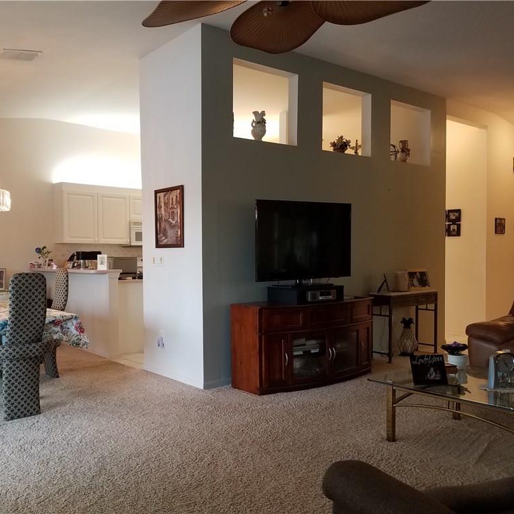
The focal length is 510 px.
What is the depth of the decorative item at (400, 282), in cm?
623.1
